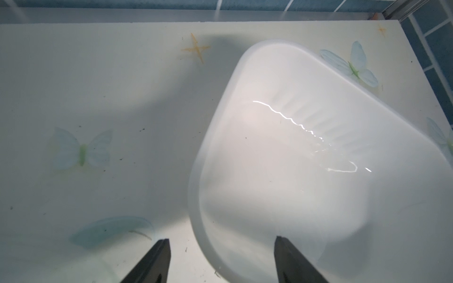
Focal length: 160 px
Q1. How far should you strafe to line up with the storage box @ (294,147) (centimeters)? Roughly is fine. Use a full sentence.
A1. The sideways correction needed to align the end effector with the storage box @ (294,147) is 8 cm right.

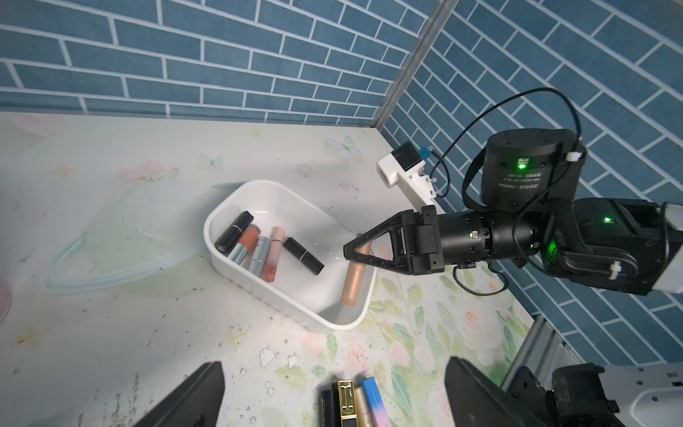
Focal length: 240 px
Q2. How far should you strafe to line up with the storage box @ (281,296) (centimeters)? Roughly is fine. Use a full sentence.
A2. The sideways correction needed to align the end effector with the storage box @ (281,296) is 7 cm left.

